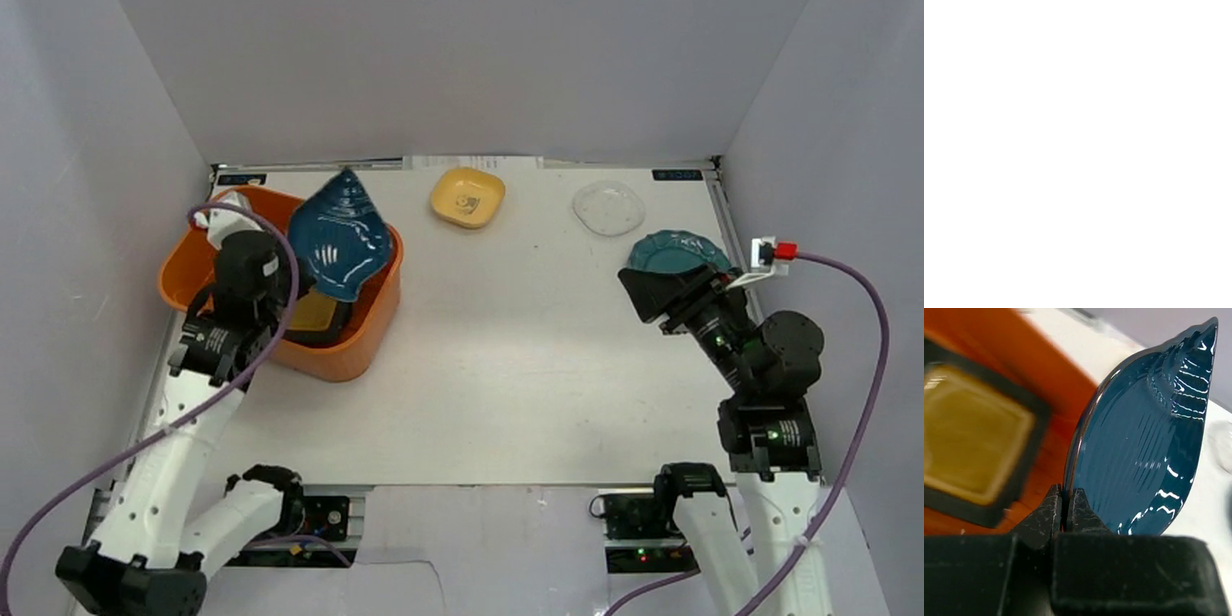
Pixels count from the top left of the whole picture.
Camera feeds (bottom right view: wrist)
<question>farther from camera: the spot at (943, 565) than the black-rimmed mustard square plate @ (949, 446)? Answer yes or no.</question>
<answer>No</answer>
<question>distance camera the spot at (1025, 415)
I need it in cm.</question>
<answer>37.1 cm</answer>
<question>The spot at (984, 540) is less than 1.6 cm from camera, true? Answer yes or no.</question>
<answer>No</answer>
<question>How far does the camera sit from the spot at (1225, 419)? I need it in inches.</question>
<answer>28.4 in</answer>
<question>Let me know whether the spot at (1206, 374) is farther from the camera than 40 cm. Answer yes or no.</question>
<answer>No</answer>
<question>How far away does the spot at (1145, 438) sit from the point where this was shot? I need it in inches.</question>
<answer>7.7 in</answer>
